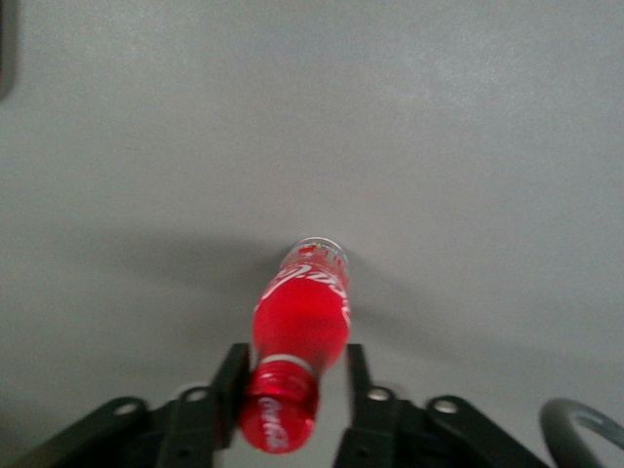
Is there a bottle in view?
Yes.
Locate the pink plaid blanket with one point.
I'd need a view that shows the pink plaid blanket, and this one doesn't.
Find the distance between the surface at <177, 185> and the camera. A rough figure will do.
29 centimeters.
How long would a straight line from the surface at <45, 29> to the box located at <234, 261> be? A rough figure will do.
I can't spot any box.
